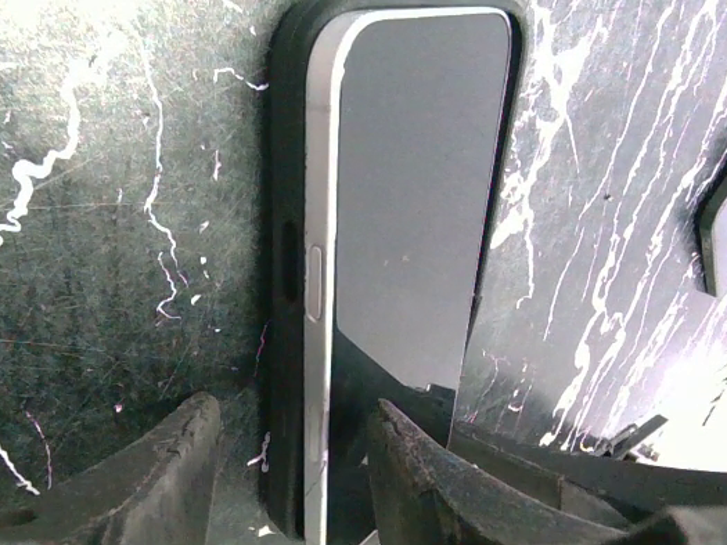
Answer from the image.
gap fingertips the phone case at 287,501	4 centimetres.
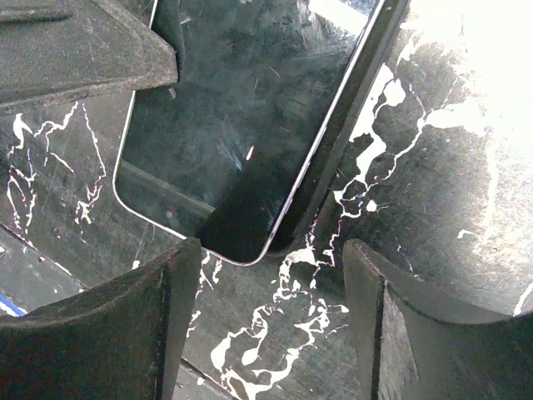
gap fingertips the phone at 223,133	5 centimetres.
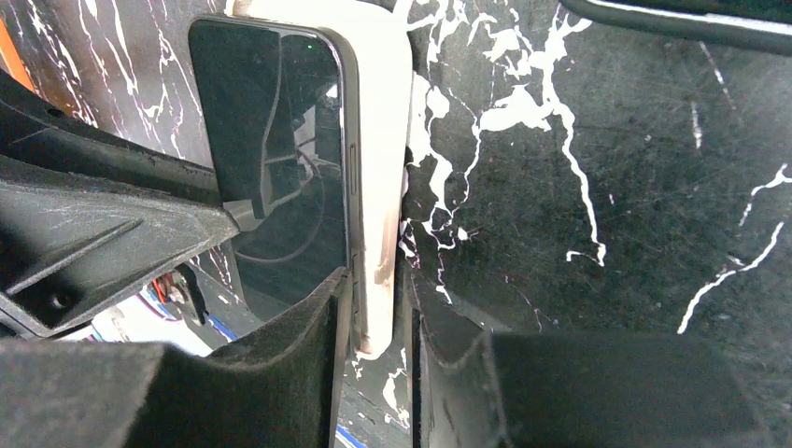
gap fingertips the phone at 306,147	5 centimetres.
